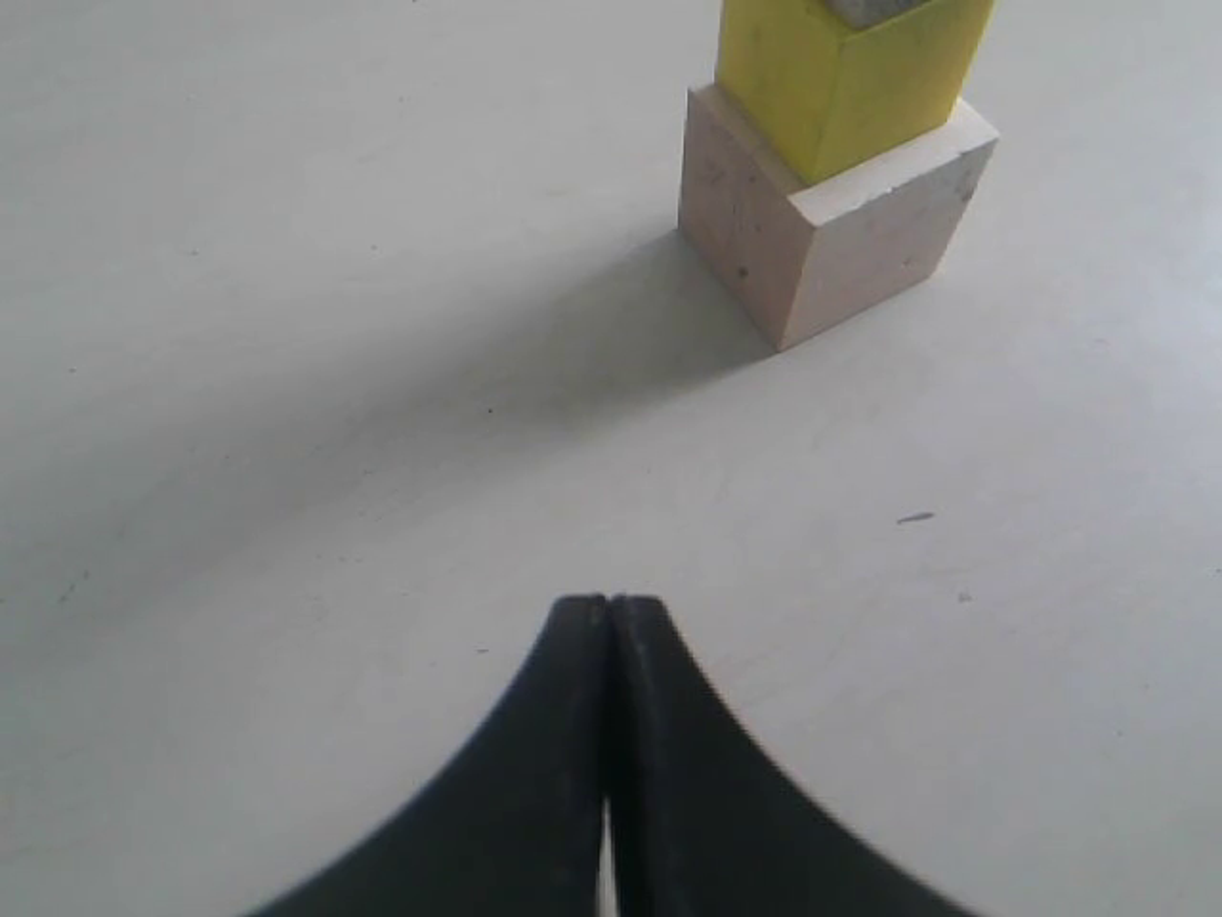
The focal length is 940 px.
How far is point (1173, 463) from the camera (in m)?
0.355
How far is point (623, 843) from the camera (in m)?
0.097
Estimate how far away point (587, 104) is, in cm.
45.0
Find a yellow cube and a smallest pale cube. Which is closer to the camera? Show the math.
Yellow cube: pixel (837, 94), depth ≈ 29.0 cm
Smallest pale cube: pixel (812, 256), depth ≈ 32.9 cm
Comparison: 29.0 < 32.9
Closer: yellow cube
